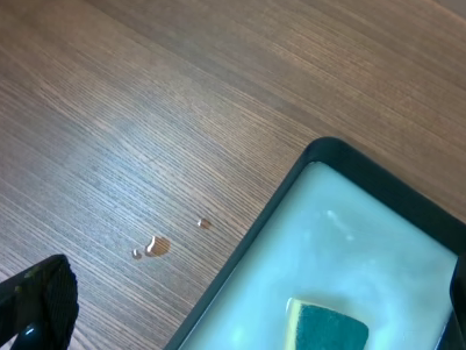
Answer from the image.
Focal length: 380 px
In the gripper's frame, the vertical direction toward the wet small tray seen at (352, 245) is down.
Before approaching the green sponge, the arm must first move 42 mm right and 167 mm down.
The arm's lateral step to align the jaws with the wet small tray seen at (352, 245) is 76 mm right.
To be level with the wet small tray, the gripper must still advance 182 mm.
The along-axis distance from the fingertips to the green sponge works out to 111 mm.
